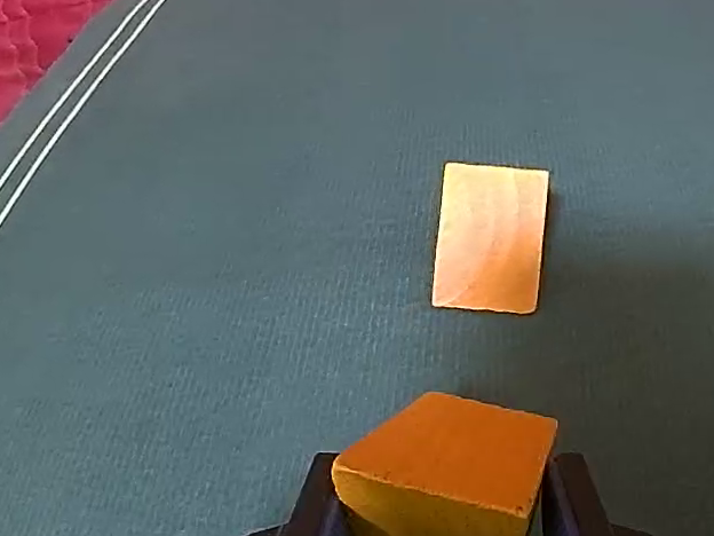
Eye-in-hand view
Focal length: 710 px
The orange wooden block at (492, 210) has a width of 3 cm.
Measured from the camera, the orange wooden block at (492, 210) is 20 cm away.
